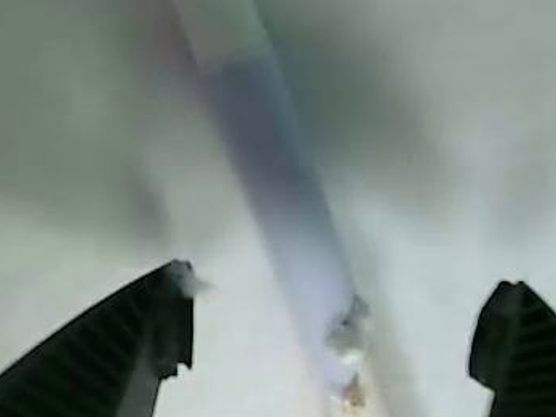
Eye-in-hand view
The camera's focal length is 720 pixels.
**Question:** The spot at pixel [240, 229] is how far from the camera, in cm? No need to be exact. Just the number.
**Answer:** 17

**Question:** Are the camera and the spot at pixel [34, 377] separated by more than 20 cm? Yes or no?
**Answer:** No.

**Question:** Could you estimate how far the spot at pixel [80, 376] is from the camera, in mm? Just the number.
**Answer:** 104

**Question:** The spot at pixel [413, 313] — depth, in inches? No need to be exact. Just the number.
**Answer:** 7

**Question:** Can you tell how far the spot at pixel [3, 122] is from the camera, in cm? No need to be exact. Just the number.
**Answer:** 15

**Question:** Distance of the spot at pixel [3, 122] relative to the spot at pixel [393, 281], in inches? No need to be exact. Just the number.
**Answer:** 4

